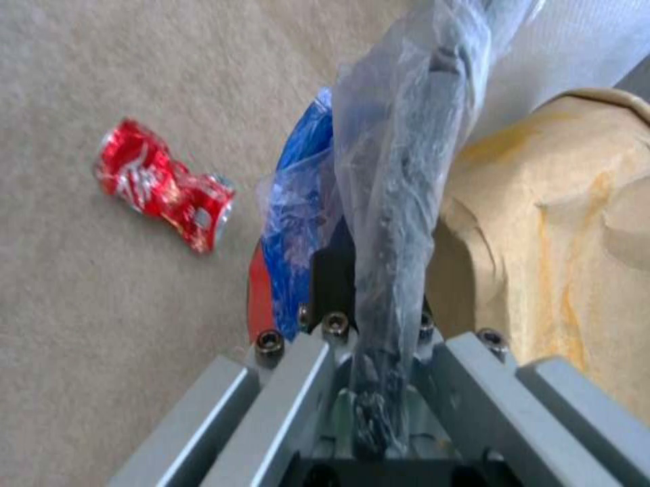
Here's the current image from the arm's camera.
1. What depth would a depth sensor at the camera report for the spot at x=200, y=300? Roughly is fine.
About 38 cm
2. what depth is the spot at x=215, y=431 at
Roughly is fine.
About 7 cm
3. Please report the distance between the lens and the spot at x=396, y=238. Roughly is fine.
About 9 cm
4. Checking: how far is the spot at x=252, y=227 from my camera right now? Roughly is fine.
About 45 cm
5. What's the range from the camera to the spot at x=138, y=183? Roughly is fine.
About 32 cm
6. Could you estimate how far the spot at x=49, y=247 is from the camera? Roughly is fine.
About 30 cm
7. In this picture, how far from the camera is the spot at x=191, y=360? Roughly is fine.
About 36 cm
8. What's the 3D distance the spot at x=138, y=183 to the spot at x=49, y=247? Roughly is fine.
About 9 cm
